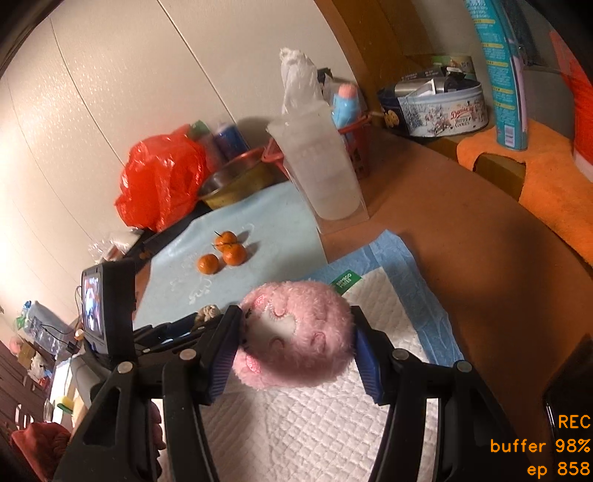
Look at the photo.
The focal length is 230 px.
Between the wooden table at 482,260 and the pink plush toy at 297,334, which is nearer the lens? the pink plush toy
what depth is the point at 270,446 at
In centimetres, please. roughly 13.4 centimetres
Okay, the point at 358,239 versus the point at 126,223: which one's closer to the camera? the point at 358,239
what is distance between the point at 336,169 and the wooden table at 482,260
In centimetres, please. roughly 18.4 centimetres
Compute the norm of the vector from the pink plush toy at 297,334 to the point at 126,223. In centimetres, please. roughly 56.5 centimetres
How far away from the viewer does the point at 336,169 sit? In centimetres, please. roughly 24.7 centimetres
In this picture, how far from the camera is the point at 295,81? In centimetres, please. roughly 29.3 centimetres
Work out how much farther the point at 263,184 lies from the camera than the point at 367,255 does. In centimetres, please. roughly 22.0 centimetres
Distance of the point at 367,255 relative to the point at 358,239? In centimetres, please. roughly 4.2 centimetres
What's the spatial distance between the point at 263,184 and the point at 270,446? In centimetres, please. roughly 42.5 centimetres
